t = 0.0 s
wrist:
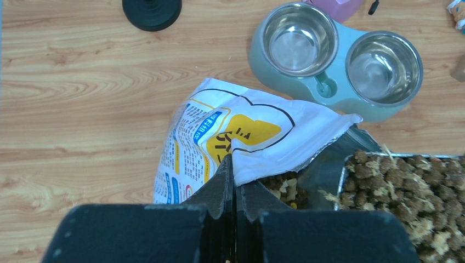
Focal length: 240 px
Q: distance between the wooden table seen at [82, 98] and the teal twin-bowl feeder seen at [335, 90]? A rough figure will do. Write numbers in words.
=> forty-five centimetres
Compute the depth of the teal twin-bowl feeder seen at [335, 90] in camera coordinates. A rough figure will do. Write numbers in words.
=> thirty-nine centimetres
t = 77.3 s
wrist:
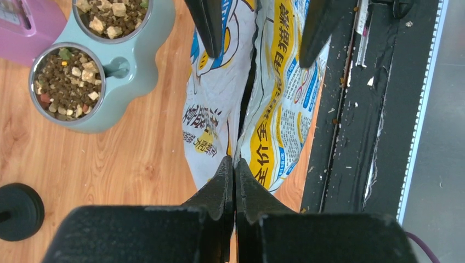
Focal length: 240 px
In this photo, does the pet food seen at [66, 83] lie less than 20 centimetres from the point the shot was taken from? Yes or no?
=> no
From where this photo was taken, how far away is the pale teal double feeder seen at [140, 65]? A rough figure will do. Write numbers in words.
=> thirty-eight centimetres
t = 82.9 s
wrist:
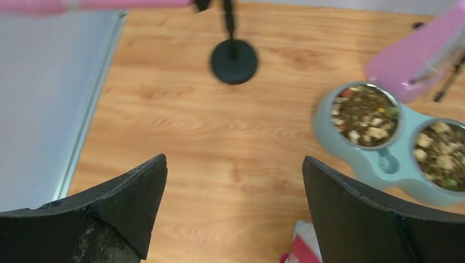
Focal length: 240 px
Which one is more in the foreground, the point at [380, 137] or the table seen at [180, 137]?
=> the point at [380, 137]
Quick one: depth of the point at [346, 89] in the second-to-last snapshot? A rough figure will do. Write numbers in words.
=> forty centimetres
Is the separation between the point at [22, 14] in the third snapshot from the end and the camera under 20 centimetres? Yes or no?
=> no
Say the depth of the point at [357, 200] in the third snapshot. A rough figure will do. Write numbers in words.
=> eight centimetres
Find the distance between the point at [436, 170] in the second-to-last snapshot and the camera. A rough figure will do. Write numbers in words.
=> thirty-eight centimetres
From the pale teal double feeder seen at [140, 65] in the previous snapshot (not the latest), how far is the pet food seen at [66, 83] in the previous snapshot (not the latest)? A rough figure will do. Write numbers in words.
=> thirteen centimetres
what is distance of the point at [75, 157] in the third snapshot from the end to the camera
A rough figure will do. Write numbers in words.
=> forty-two centimetres
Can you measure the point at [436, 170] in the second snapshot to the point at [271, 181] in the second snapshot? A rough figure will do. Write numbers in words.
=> thirty-six centimetres
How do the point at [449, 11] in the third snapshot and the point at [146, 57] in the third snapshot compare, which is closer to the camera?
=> the point at [449, 11] in the third snapshot
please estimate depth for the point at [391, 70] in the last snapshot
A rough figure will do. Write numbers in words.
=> forty-four centimetres
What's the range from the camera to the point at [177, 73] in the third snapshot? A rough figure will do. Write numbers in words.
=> fifty-three centimetres
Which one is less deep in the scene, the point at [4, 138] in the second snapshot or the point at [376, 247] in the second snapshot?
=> the point at [376, 247] in the second snapshot
